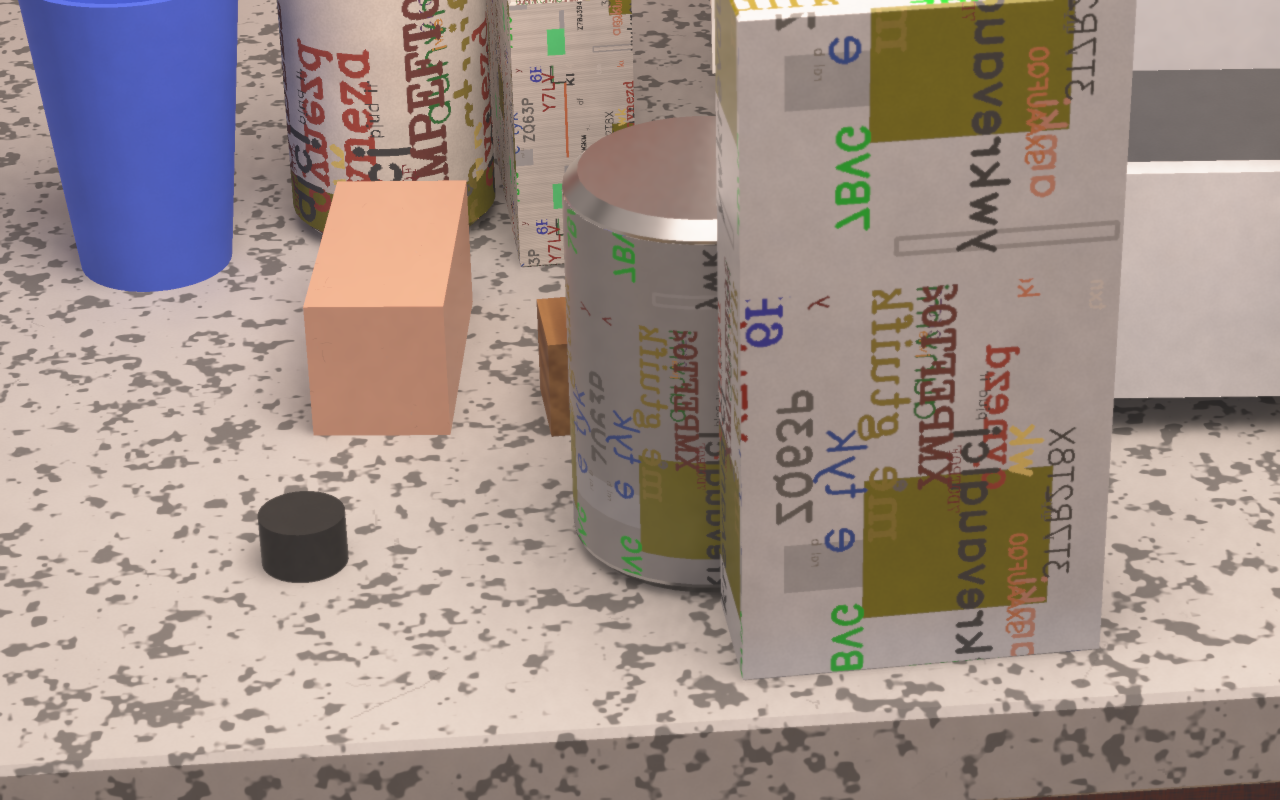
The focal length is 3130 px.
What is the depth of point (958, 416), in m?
0.770
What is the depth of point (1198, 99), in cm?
108.3
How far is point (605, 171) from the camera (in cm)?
81.3
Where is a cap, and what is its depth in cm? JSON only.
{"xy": [303, 536], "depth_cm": 83.9}
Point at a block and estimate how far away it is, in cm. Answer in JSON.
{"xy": [389, 309], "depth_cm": 89.8}
